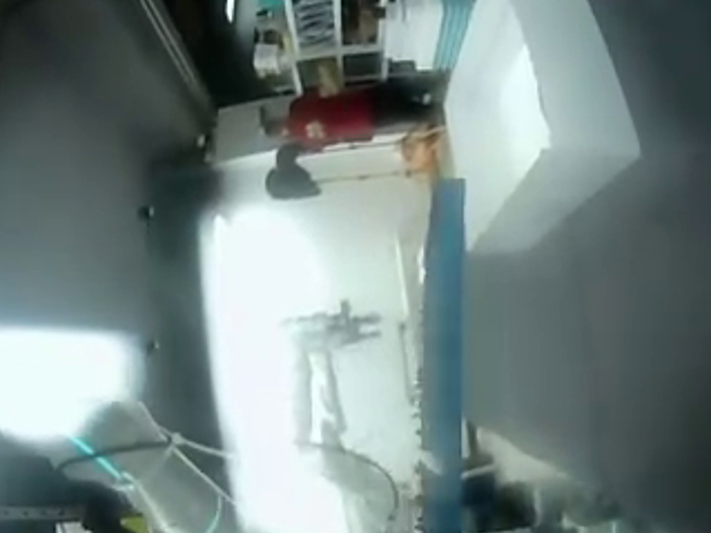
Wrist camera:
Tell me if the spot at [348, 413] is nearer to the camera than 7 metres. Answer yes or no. yes
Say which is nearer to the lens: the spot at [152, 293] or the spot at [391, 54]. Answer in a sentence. Of the spot at [152, 293] and the spot at [391, 54], nearest the camera position is the spot at [391, 54].
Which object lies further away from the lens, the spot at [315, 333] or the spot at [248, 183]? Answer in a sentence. Measured from the camera, the farther of the spot at [315, 333] and the spot at [248, 183] is the spot at [248, 183].
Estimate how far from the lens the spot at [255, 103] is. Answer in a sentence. Seen from the camera, the spot at [255, 103] lies at a depth of 5.18 metres.
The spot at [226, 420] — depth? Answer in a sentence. The z-distance from the camera to the spot at [226, 420] is 4.37 metres.
